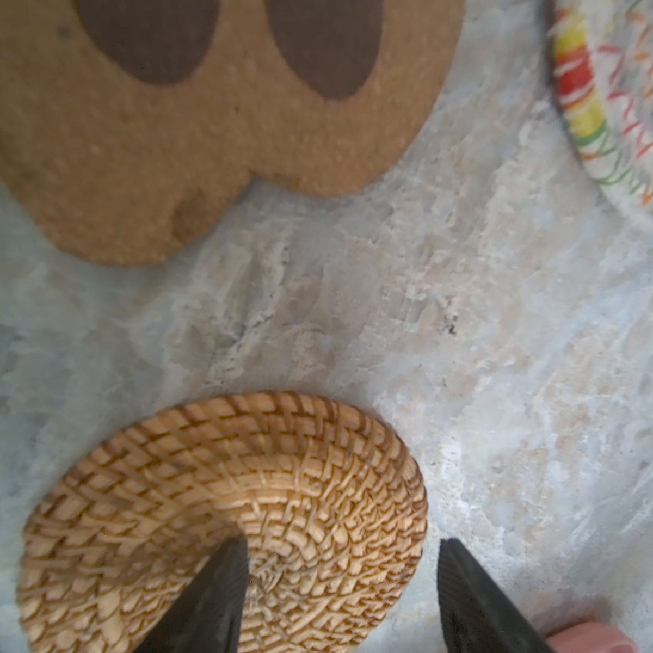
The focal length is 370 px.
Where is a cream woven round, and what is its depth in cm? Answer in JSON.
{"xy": [283, 468], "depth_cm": 9.1}
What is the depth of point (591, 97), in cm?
8.0
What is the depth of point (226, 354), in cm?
8.3
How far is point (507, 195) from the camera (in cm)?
9.0
